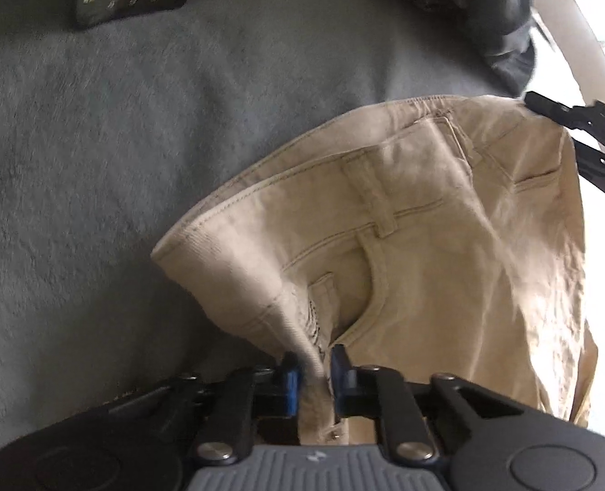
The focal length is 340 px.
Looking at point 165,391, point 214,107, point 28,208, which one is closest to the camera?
point 165,391

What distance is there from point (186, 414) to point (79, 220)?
106 millimetres

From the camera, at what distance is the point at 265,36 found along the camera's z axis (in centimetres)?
17.6

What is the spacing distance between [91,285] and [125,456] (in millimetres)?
99

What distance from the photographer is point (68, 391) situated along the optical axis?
0.382 feet

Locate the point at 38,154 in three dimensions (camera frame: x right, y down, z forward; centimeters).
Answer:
(-12.4, -4.5, 12.0)

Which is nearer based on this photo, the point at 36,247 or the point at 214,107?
the point at 36,247

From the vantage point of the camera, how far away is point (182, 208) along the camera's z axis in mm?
150

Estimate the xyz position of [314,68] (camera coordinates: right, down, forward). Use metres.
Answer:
(0.007, -0.107, 0.187)

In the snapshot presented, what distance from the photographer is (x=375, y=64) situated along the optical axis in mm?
210

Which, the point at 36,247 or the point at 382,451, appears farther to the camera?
the point at 36,247

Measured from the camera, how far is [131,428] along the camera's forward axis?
0.194 feet

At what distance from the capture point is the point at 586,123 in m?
0.197

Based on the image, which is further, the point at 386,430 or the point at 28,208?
the point at 28,208

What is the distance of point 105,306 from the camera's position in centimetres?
13.0

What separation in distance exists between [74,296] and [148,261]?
1.53 inches

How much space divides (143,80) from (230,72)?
4.6 cm

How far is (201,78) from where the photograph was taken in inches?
6.22

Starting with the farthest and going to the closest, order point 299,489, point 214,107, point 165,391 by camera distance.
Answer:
point 214,107
point 165,391
point 299,489

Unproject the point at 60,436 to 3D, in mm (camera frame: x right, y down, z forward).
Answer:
(-54, 40, 52)

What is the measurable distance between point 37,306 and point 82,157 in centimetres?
7.0

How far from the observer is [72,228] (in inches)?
5.00

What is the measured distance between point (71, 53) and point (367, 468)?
0.691 ft
